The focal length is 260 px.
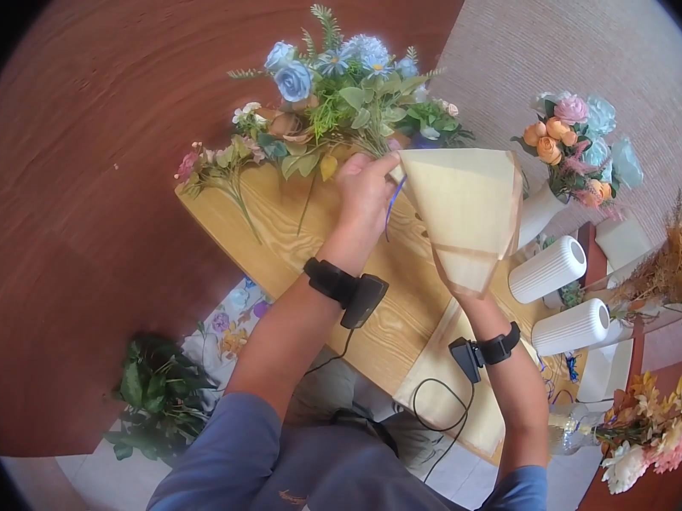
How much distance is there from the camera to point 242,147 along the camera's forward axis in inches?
20.34

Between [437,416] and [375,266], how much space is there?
1.059ft

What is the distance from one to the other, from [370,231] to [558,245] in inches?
16.31

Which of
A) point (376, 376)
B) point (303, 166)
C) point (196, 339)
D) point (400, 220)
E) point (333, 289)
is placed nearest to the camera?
point (333, 289)

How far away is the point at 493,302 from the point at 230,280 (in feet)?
3.57

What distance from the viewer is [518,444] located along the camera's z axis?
21.2 centimetres

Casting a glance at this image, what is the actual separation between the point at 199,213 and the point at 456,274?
1.779 feet

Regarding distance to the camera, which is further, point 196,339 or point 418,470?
point 196,339

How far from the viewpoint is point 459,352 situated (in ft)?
1.05

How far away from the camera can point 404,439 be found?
0.49 meters

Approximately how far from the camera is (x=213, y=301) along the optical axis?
1098 mm

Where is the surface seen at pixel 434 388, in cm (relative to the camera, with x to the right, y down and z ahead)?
(17.3, 24.7, 42.1)

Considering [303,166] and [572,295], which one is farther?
[572,295]

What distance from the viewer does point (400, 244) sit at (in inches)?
21.63

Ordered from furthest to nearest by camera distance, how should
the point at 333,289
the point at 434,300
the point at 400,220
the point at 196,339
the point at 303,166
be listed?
the point at 196,339 > the point at 400,220 > the point at 434,300 > the point at 303,166 > the point at 333,289

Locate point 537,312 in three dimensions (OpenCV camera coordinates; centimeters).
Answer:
(51.2, 14.4, 53.2)

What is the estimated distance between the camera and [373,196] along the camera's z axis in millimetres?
308

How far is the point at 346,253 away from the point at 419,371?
0.933 ft

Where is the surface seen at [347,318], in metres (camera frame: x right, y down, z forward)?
(0.008, 0.076, 0.310)

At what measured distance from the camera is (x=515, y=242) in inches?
8.99

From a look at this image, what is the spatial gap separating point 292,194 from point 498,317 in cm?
46.8

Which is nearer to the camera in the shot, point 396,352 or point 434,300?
point 396,352

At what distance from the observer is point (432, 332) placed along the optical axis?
1.559ft
